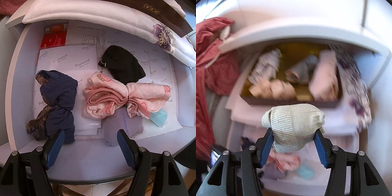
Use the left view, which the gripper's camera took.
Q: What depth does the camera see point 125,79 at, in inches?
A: I'd say 7.3 in.
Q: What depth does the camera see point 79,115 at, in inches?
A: I'd say 7.0 in.
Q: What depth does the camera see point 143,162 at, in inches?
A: I'd say 2.1 in.
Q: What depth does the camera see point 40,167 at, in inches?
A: I'd say 1.7 in.
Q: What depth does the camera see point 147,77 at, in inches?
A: I'd say 8.3 in.
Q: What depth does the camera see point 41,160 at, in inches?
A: I'd say 2.0 in.
